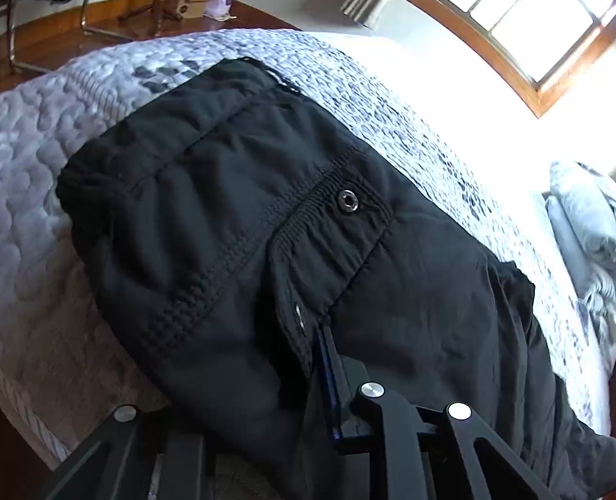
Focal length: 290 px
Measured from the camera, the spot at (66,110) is 14.4 centimeters away.
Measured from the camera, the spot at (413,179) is 34.1 centimeters away.
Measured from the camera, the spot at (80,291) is 10.6 centimeters away.
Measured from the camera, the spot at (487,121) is 165.2 centimeters away.
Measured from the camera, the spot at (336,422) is 6.5 centimeters away.
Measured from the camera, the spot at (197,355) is 7.6 centimeters away.
